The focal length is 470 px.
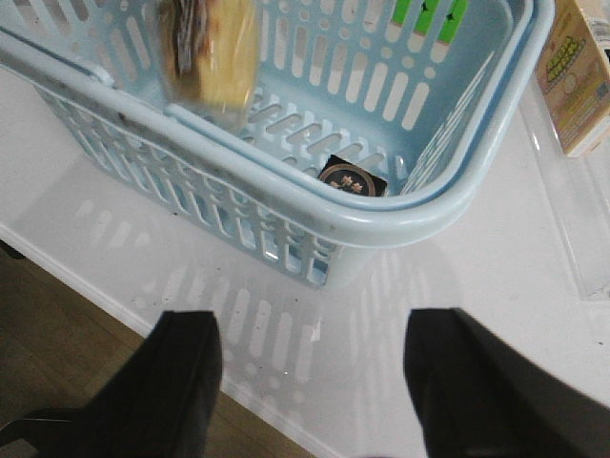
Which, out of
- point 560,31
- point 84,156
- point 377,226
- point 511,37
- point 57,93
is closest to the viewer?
point 377,226

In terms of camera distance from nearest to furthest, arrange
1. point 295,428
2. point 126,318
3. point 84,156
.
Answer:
point 295,428, point 126,318, point 84,156

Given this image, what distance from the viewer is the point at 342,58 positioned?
415mm

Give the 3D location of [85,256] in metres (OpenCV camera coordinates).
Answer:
(-0.172, 0.030, 0.376)

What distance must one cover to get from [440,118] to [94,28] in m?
0.276

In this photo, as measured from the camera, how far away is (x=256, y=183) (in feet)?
0.661

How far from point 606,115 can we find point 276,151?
0.917 ft

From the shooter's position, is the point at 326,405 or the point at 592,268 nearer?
the point at 326,405

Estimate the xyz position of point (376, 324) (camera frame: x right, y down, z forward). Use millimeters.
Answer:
(58, 83, 366)

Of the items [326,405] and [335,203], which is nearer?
[335,203]

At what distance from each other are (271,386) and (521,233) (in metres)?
0.250

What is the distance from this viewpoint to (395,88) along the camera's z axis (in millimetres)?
407

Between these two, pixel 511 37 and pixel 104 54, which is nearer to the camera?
pixel 511 37

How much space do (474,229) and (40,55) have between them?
34.2 centimetres

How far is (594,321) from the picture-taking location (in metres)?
0.379

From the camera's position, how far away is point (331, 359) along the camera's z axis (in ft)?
1.154

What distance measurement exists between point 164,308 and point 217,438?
2.410 feet

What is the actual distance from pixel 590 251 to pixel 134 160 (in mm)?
380

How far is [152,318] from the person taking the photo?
35.7 centimetres

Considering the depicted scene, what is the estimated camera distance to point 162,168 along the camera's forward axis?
31.0 centimetres

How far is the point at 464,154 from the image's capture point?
0.710 ft

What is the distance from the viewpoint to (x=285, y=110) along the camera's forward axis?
17.66 inches

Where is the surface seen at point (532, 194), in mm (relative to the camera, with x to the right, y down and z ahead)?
(210, -22, 432)
